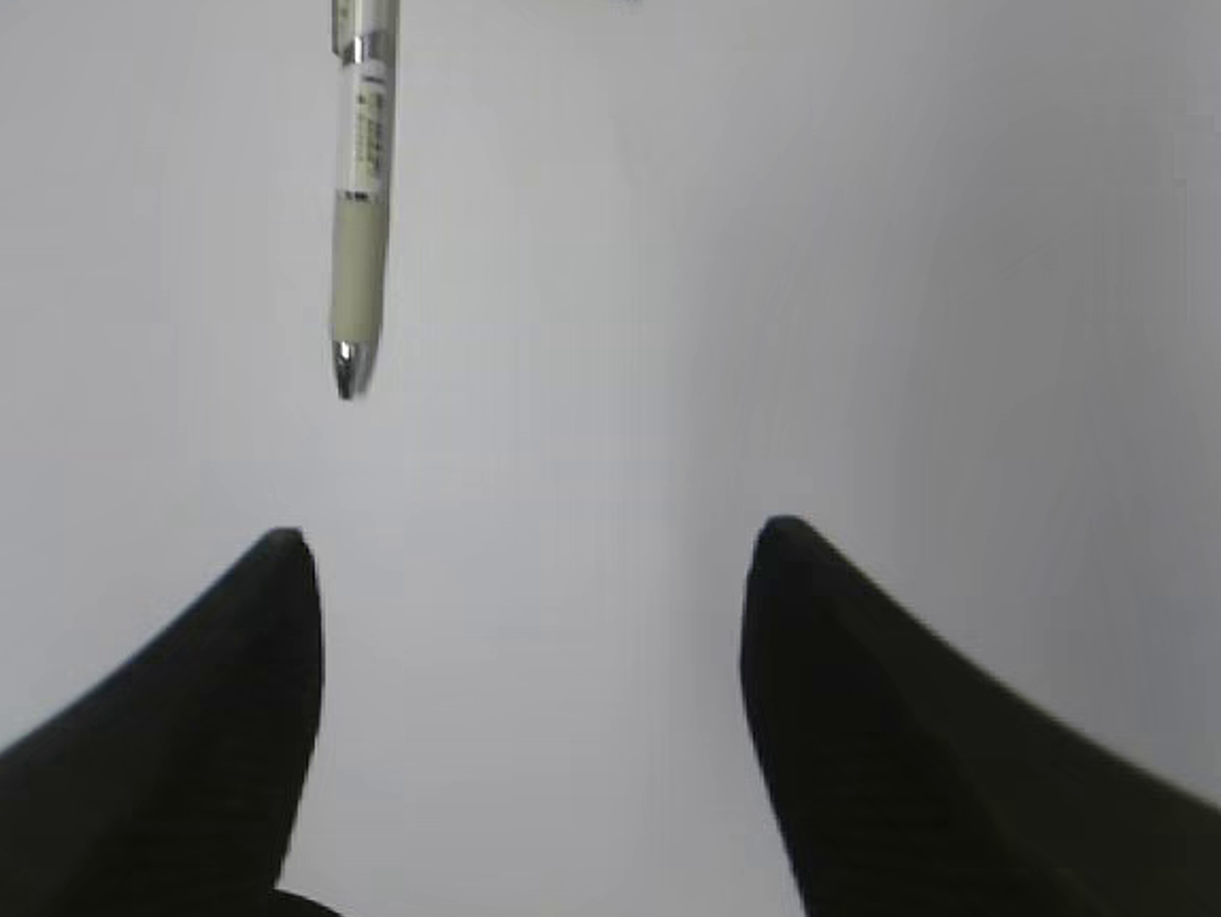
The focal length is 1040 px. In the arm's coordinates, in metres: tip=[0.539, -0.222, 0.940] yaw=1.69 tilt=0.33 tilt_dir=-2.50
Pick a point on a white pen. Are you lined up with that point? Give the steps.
White pen: at (362, 69)
Going straight down, the gripper lands at: (620, 400)
Gap right in the picture ≈ -0.066 m
Gap up in the picture ≈ 0.083 m
Picture right, in the arm's axes = (cos(yaw), sin(yaw)) = (cos(1.69), sin(1.69)) = (-0.119, 0.993)
Picture up, in the arm's axes = (-sin(yaw), cos(yaw)) = (-0.993, -0.119)
Move = gap right × picture right + gap up × picture up = -0.066 × (-0.119, 0.993) + 0.083 × (-0.993, -0.119) = (-0.075, -0.075) m
Goal = tip + move = (0.539, -0.222) + (-0.075, -0.075) = (0.464, -0.297) m
Length of the move = √((-0.075)² + (-0.075)²) = 0.106 m
Lined up (within 0.02 m)? 0.106 ≥ 0.02, so no
